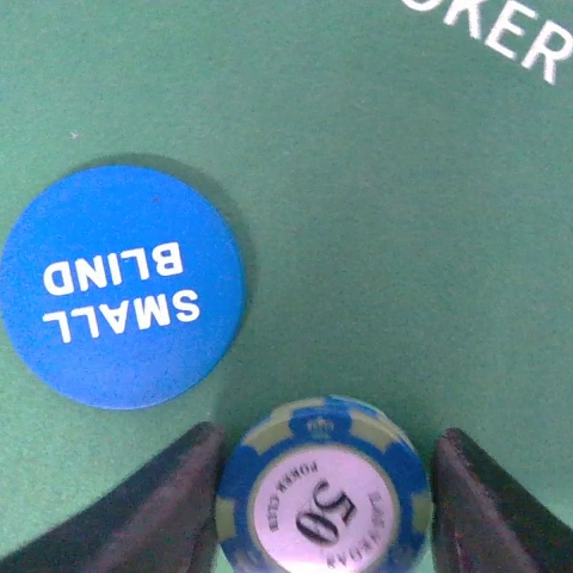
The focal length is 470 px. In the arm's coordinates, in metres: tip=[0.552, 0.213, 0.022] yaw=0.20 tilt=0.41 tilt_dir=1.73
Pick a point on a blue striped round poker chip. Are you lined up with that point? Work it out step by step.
Blue striped round poker chip: at (322, 490)
Going straight down, the gripper lands at: (332, 451)
Gap right in the image ≈ -0.003 m
Gap up in the image ≈ -0.003 m
Image right, in the arm's axes = (cos(yaw), sin(yaw)) = (cos(0.20), sin(0.20)) = (0.980, 0.199)
Image up, in the arm's axes = (-sin(yaw), cos(yaw)) = (-0.199, 0.980)
Move = gap right × image right + gap up × image up = -0.003 × (0.980, 0.199) + (-0.003) × (-0.199, 0.980) = (-0.002, -0.004) m
Goal = tip + move = (0.552, 0.213) + (-0.002, -0.004) = (0.550, 0.209) m
Length of the move = √((-0.002)² + (-0.004)²) = 0.004 m
Lined up (within 0.02 m)? 0.004 < 0.02, so yes
